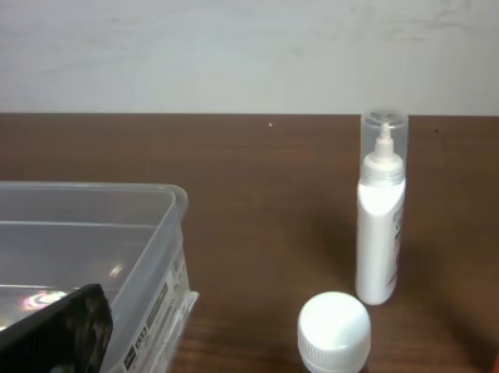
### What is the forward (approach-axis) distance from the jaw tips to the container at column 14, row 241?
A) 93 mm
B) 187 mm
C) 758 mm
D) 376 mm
B)

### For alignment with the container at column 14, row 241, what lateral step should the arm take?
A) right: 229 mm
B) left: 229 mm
B)

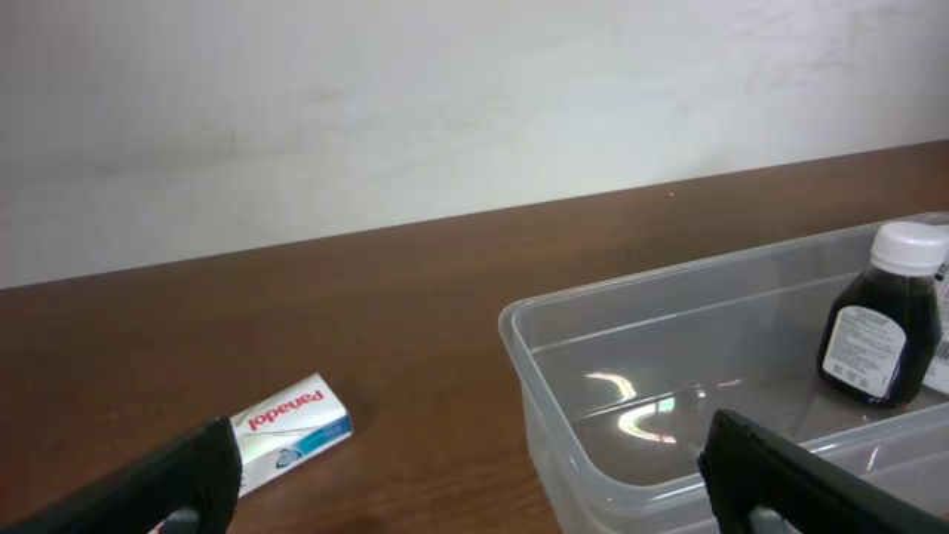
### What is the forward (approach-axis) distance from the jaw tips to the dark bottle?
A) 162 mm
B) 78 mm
A)

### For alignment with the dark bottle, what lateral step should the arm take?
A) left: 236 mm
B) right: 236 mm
B)

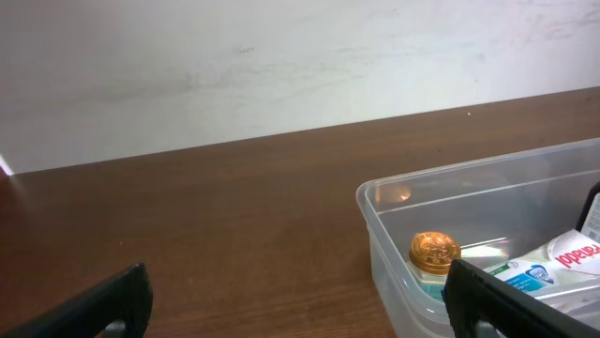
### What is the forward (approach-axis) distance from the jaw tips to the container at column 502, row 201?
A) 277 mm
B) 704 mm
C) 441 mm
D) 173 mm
D)

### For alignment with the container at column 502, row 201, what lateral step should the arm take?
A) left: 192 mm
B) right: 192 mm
B)

